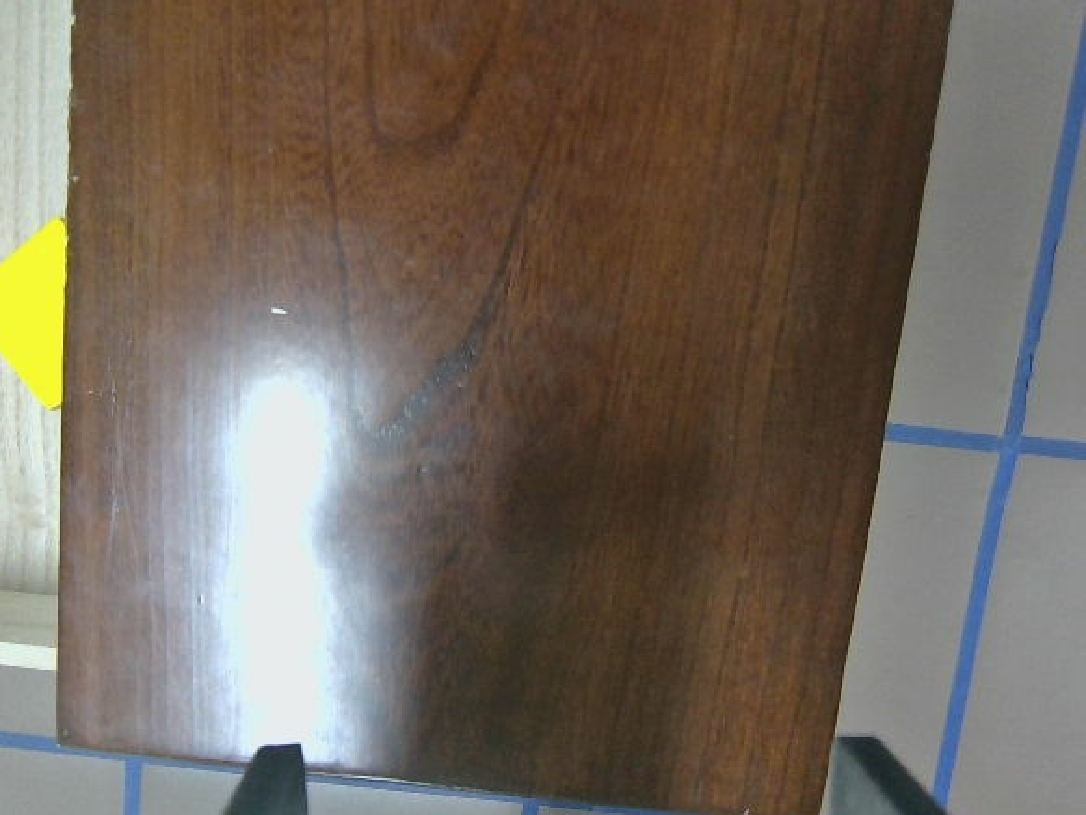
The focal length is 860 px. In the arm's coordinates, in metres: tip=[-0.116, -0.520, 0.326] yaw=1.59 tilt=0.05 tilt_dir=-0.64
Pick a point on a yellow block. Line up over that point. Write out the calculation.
Yellow block: pixel (17, 302)
Where the gripper would land: (545, 579)
Gap right in the image ≈ -0.185 m
Gap up in the image ≈ 0.091 m
Image right, in the arm's axes = (cos(yaw), sin(yaw)) = (cos(1.59), sin(1.59)) = (-0.019, 1.000)
Image up, in the arm's axes = (-sin(yaw), cos(yaw)) = (-1.000, -0.019)
Move = gap right * image right + gap up * image up = -0.185 * (-0.019, 1.000) + 0.091 * (-1.000, -0.019) = (-0.087, -0.187) m
Target = tip + move = (-0.116, -0.520) + (-0.087, -0.187) = (-0.203, -0.707) m
Length of the move = sqrt((-0.087)^2 + (-0.187)^2) = 0.206 m
Lined up to begin with (within 0.02 m)? 0.206 >= 0.02, so no
